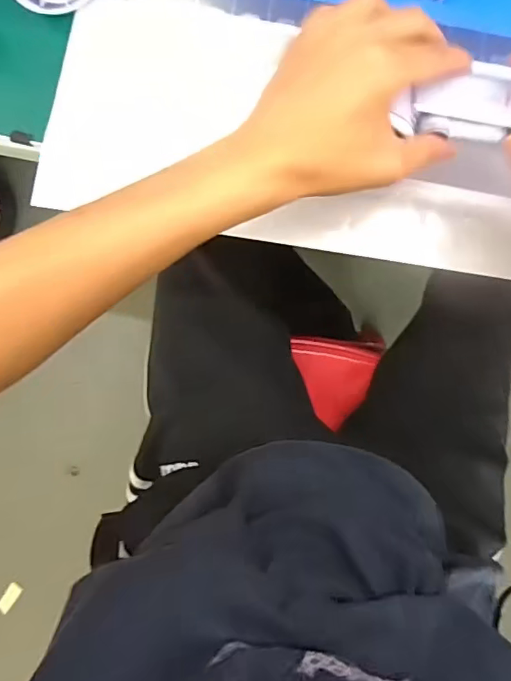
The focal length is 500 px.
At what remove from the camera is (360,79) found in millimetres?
214

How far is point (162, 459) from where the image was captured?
1.741 ft

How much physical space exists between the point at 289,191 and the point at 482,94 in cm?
12.8

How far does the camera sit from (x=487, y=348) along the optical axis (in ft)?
1.691

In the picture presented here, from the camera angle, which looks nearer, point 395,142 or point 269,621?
point 395,142

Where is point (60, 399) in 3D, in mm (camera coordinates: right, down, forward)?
(-214, 56, 600)

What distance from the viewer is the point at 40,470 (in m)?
0.592

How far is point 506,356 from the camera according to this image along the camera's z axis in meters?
0.548

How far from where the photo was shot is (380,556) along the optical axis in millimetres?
427

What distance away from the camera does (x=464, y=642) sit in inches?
14.51

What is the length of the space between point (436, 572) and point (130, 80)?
1.436 feet

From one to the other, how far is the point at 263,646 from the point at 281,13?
0.421m

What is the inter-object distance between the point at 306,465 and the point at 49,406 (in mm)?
302

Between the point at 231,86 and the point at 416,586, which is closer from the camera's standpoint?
the point at 231,86

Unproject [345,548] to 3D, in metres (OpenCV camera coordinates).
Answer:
(0.073, 0.157, 0.427)

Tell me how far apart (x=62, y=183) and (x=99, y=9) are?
0.415 ft

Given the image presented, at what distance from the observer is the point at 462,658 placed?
36.1 cm

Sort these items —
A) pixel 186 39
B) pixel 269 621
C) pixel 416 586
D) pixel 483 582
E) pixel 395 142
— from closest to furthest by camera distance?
pixel 395 142 → pixel 186 39 → pixel 269 621 → pixel 416 586 → pixel 483 582

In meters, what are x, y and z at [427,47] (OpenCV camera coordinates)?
(0.085, -0.146, 0.220)

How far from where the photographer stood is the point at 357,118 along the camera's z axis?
0.225m

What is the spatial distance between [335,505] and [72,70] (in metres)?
0.388

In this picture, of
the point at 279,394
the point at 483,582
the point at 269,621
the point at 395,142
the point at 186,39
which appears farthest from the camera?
the point at 279,394

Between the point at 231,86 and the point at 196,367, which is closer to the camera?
the point at 231,86
